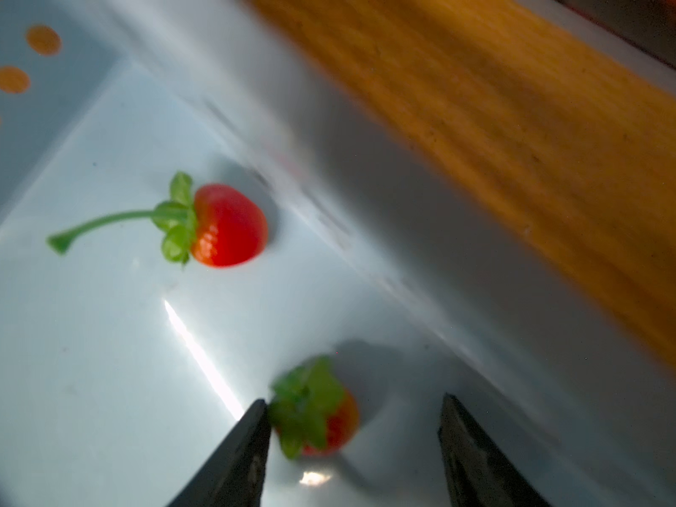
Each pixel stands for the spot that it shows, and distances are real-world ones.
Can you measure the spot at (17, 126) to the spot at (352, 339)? 0.135 m
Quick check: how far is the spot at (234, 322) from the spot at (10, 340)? 0.085 m
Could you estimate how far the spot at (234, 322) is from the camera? It's roughly 0.108 m from the lens.
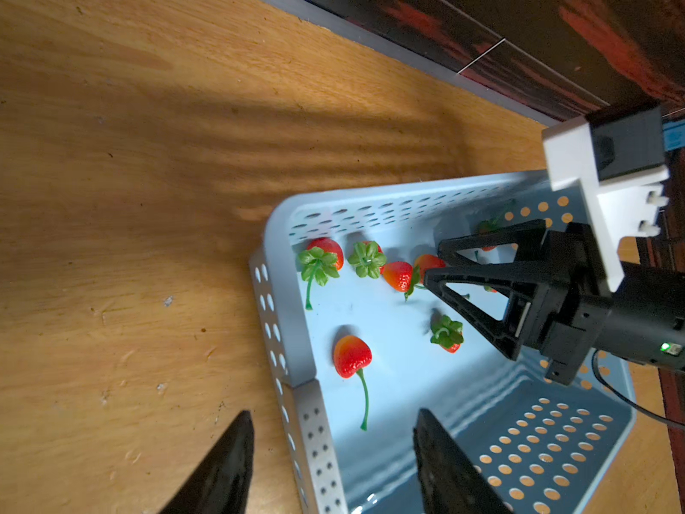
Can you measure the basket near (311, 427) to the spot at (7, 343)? 0.141 m
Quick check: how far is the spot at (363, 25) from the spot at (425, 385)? 0.317 m
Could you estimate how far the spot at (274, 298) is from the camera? It's roughly 0.105 m from the lens.
